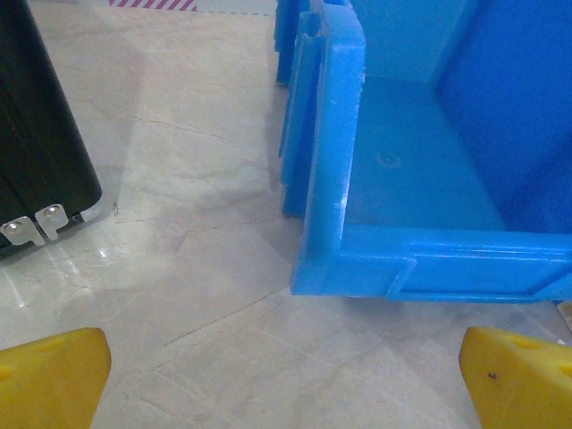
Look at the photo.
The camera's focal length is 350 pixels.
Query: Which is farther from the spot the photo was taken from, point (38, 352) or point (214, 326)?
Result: point (214, 326)
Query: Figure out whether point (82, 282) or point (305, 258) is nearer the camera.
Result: point (305, 258)
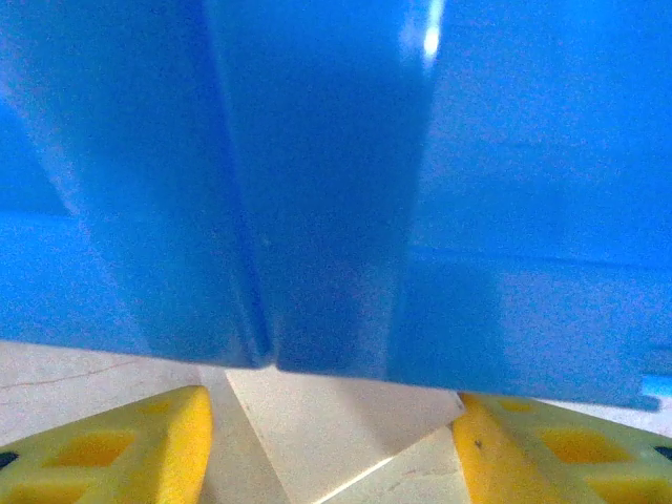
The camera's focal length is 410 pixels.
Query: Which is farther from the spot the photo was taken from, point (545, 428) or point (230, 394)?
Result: point (230, 394)
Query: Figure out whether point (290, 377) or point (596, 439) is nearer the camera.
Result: point (596, 439)
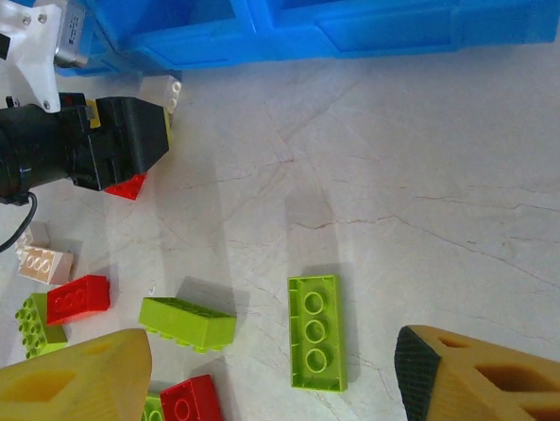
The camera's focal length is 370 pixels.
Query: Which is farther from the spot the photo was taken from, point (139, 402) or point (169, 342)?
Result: point (169, 342)
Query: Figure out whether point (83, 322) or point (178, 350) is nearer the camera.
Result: point (178, 350)
